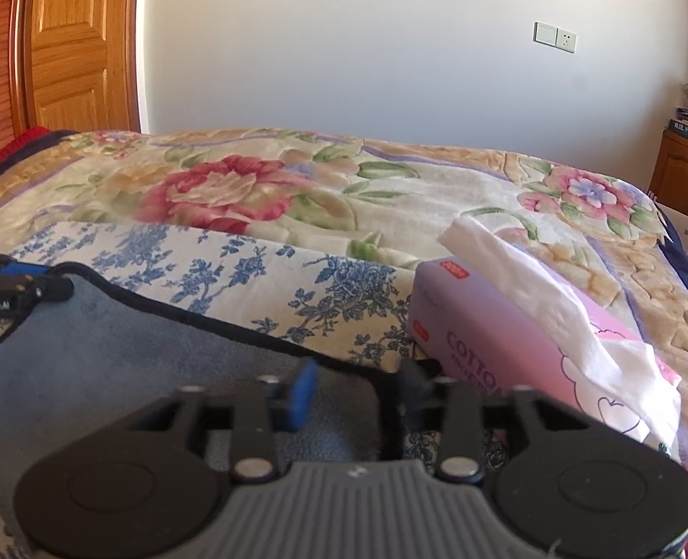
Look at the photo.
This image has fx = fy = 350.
Query: Let me know the depth of the point at (82, 434).
Result: 0.137m
Query: Depth estimate for the point at (645, 164), please.
Result: 1.025m
Query: In this picture, how far from the camera is the point at (187, 69)?
Result: 1.380m
Query: Where along the depth axis is the point at (307, 61), counting from the camera?
Result: 1.260m
Query: How far does the point at (645, 164) sit from the point at (187, 69)?
Result: 2.168m
Query: What's the as-the-crow-flies distance from the point at (282, 399) to the point at (515, 19)?
Result: 1.469m
Query: How far off is the point at (106, 36) from whoever took this picture?
Result: 1.092m
Query: what's the real distance the point at (106, 36) to the point at (82, 434)
Result: 1.891m
